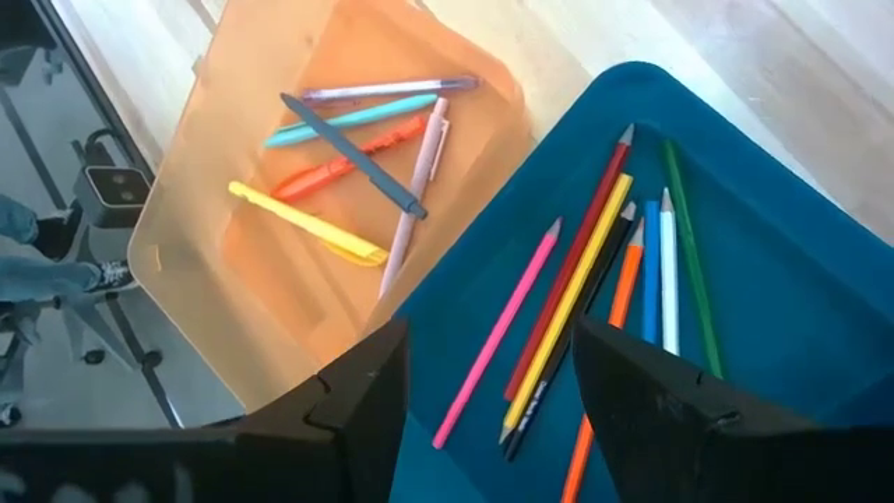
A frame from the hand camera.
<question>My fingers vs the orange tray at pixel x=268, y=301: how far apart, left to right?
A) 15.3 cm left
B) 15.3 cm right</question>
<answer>A</answer>
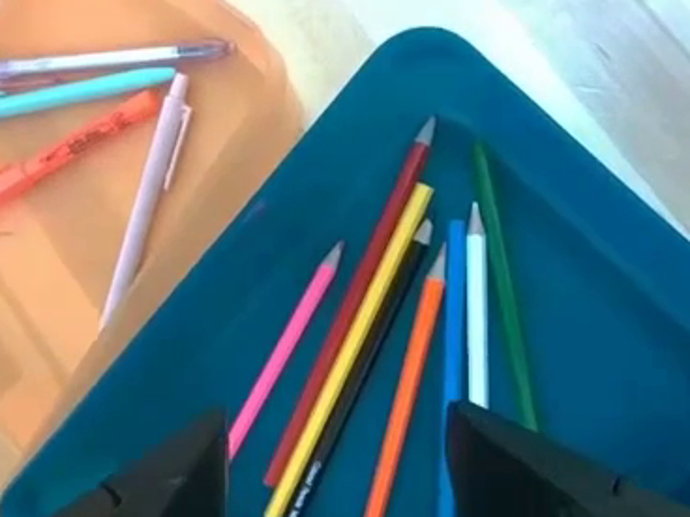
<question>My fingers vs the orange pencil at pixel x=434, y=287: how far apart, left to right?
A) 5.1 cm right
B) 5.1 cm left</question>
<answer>A</answer>
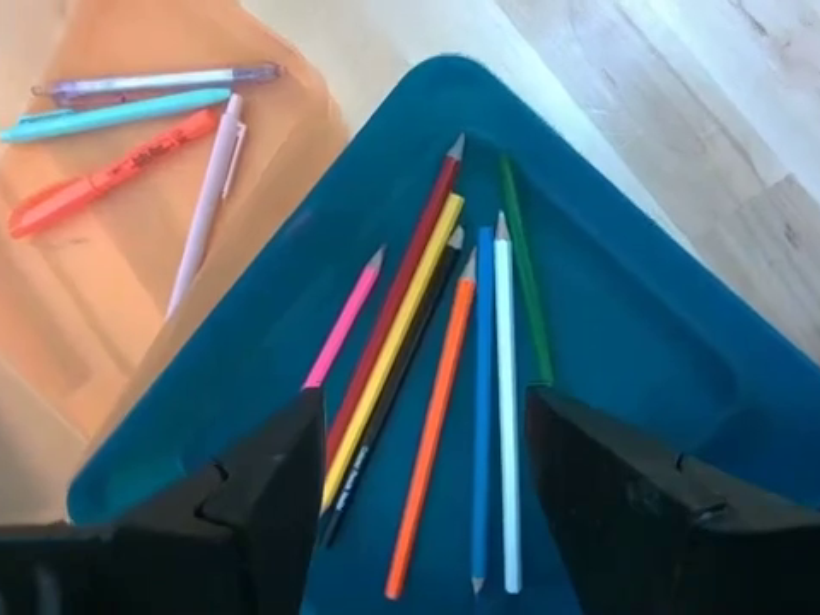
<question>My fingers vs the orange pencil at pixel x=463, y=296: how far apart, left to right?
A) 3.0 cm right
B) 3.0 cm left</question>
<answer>A</answer>
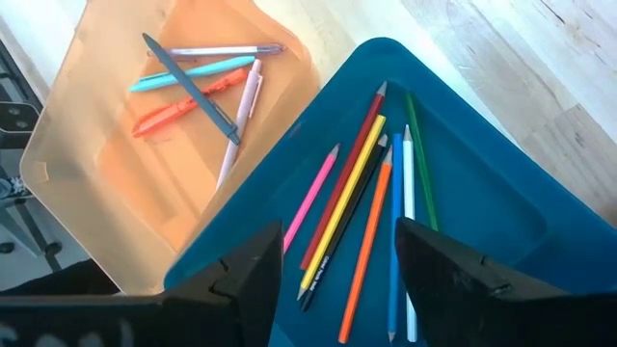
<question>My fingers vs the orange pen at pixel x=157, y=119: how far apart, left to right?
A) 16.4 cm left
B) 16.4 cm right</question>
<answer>A</answer>
